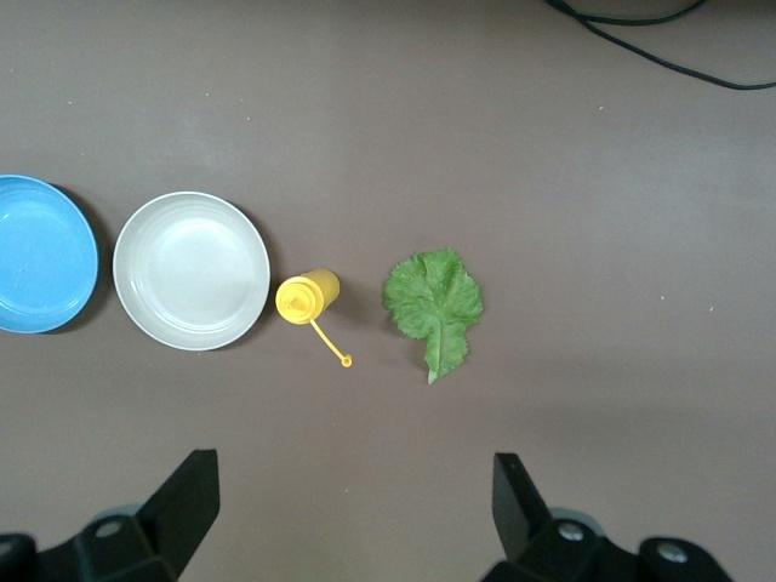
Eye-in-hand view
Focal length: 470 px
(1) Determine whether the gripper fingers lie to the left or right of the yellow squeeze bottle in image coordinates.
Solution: right
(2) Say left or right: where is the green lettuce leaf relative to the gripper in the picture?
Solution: right
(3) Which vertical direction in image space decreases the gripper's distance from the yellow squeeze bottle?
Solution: up
